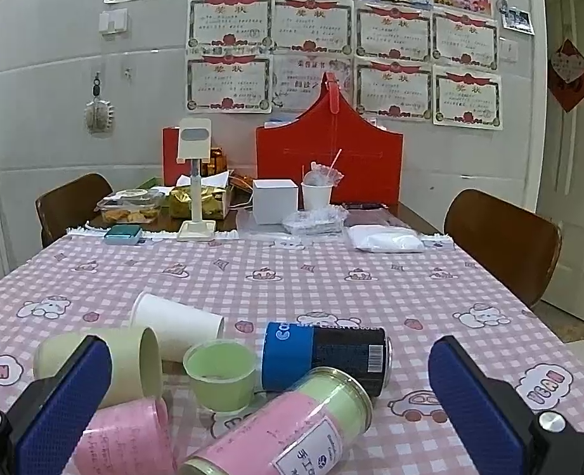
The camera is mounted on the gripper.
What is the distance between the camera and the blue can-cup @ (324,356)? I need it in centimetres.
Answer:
31.0 centimetres.
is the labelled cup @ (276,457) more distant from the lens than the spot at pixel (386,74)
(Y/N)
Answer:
N
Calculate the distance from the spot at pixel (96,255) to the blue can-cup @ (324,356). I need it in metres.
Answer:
The distance is about 0.485 metres.
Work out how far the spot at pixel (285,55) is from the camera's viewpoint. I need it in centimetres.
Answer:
The depth is 110.1 centimetres.
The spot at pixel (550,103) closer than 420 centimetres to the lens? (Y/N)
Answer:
Y
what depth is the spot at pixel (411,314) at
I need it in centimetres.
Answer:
Its depth is about 48.2 centimetres.
